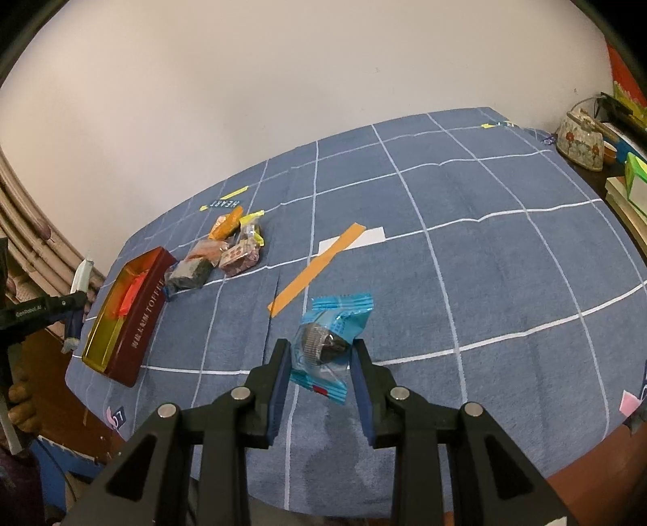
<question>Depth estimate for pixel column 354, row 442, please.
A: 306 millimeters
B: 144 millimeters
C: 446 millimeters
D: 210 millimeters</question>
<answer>B</answer>
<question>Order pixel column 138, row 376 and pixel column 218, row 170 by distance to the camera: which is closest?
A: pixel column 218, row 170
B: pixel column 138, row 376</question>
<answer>B</answer>
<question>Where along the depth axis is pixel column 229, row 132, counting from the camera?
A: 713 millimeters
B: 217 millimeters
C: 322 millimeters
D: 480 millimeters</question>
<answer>D</answer>
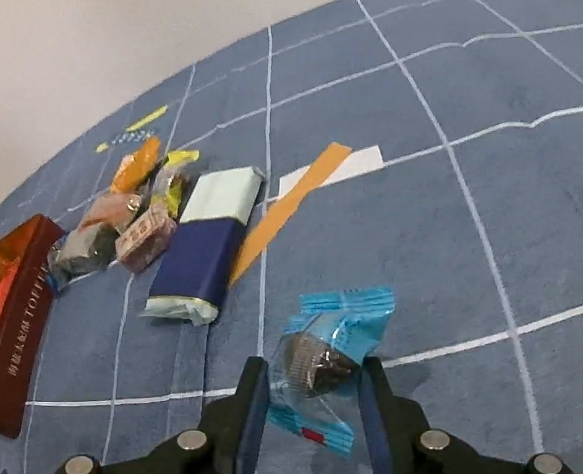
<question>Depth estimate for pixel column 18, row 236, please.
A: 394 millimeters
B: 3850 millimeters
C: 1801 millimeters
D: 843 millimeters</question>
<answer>A</answer>
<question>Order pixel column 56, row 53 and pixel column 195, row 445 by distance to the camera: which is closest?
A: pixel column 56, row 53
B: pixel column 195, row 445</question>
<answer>B</answer>
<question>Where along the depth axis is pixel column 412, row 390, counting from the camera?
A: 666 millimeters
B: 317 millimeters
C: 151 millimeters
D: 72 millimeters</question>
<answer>C</answer>
